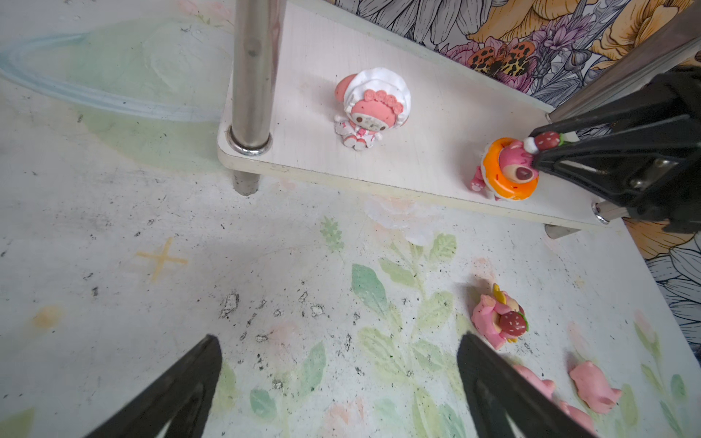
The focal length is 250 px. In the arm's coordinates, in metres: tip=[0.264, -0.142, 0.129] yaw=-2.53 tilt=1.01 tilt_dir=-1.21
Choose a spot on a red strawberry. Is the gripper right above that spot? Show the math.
Red strawberry: pixel (512, 321)
Where the gripper would land: (282, 354)
Error right in the picture ≈ 0.206 m
Error up in the picture ≈ 0.023 m
Picture right, in the arm's axes = (cos(yaw), sin(yaw)) = (cos(-2.53), sin(-2.53)) = (-0.819, -0.574)
Picture up, in the arm's axes = (-sin(yaw), cos(yaw)) = (0.574, -0.819)
Move = error right × picture right + error up × picture up = 0.206 × (-0.819, -0.574) + 0.023 × (0.574, -0.819) = (-0.156, -0.137) m
Target = tip + move = (0.264, -0.142) + (-0.156, -0.137) = (0.108, -0.279) m
Distance to move = √((-0.156)² + (-0.137)²) = 0.208 m
Lined up (within 0.02 m)? 0.208 ≥ 0.02, so no
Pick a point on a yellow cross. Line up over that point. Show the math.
Yellow cross: pixel (161, 257)
Where the gripper would land: (282, 354)
Error right in the picture ≈ -0.096 m
Error up in the picture ≈ 0.060 m
Picture right, in the arm's axes = (cos(yaw), sin(yaw)) = (cos(-2.53), sin(-2.53)) = (-0.819, -0.574)
Picture up, in the arm's axes = (-sin(yaw), cos(yaw)) = (0.574, -0.819)
Move = error right × picture right + error up × picture up = -0.096 × (-0.819, -0.574) + 0.060 × (0.574, -0.819) = (0.113, 0.006) m
Target = tip + move = (0.264, -0.142) + (0.113, 0.006) = (0.377, -0.136) m
Distance to move = √(0.113² + 0.006²) = 0.113 m
Already lined up (within 0.02 m)? 0.113 ≥ 0.02, so no
